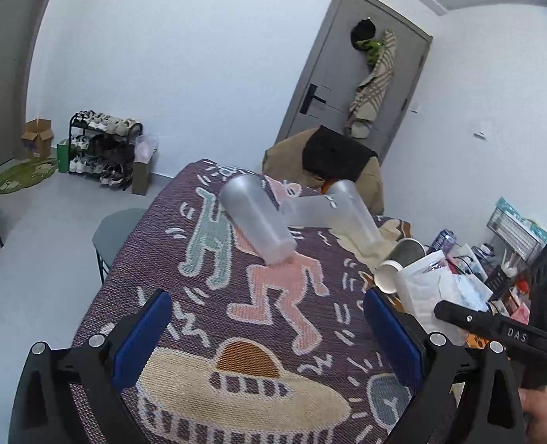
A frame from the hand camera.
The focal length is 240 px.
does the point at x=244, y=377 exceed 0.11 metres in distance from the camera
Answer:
yes
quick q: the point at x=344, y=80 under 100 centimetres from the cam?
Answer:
no
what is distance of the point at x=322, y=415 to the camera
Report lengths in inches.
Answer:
The camera is 7.5 inches from the point at x=322, y=415.
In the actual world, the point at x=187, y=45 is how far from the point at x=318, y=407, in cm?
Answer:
193.3 centimetres
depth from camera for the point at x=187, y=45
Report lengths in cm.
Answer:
It's roughly 128.4 centimetres from the lens.
